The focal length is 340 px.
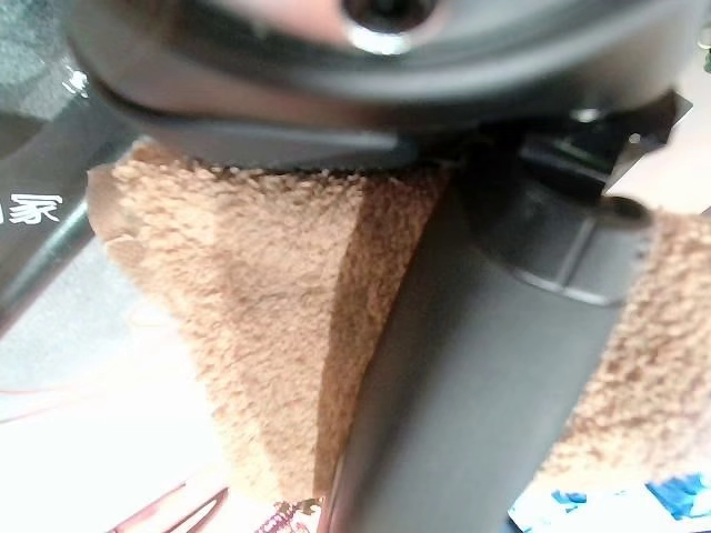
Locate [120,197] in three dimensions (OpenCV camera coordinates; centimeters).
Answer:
(-6.4, -2.1, 8.6)

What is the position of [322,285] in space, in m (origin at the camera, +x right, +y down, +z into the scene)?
(-0.014, 0.002, 0.094)

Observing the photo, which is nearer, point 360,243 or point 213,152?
point 213,152

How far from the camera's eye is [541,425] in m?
0.067

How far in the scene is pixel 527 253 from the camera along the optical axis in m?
0.055

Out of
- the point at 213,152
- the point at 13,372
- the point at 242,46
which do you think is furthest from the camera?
the point at 13,372

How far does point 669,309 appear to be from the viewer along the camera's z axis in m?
0.081

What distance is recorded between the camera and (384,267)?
8.4cm

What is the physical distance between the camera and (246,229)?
0.091 m

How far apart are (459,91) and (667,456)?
10.7 centimetres

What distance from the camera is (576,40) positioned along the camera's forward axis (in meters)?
0.039

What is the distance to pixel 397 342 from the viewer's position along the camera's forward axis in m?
0.074

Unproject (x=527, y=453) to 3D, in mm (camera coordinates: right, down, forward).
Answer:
(32, 36, 69)

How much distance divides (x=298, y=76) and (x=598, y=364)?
0.258 ft

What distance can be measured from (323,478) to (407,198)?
0.280ft

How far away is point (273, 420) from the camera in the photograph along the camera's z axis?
4.02 inches

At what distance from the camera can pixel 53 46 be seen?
0.191m

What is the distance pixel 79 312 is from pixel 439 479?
0.991m

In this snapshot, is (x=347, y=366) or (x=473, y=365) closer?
(x=473, y=365)

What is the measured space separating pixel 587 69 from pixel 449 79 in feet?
0.057

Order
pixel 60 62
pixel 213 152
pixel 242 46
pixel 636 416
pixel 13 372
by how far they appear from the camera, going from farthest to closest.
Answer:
1. pixel 13 372
2. pixel 60 62
3. pixel 636 416
4. pixel 213 152
5. pixel 242 46

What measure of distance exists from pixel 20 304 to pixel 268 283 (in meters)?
0.299
